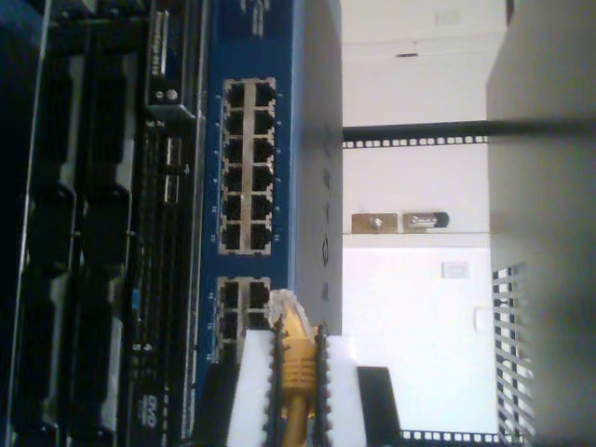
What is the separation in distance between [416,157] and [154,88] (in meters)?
4.350

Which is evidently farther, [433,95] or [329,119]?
[433,95]

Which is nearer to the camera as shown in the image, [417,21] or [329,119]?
[329,119]

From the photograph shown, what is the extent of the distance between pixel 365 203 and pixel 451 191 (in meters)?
0.668

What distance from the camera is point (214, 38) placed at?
0.280m

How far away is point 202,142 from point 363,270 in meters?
4.259

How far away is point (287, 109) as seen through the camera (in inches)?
10.76

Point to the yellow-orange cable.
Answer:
(298, 365)

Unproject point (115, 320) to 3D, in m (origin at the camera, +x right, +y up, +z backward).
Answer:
(-0.087, -0.046, -0.263)

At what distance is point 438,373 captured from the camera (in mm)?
4258

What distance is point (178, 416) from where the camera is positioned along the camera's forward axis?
25.6cm

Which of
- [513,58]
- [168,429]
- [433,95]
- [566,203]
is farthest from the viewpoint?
[433,95]

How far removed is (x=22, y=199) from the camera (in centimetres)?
28.4

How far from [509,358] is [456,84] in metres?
3.898

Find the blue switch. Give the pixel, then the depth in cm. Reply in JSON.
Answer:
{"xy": [244, 58], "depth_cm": 27.7}

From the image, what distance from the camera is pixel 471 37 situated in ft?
13.799

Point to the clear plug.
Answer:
(284, 307)

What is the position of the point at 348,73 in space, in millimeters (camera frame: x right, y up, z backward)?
(334, 1131, -4329)

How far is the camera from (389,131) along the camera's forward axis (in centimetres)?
105.2

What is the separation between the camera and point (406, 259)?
4407 mm
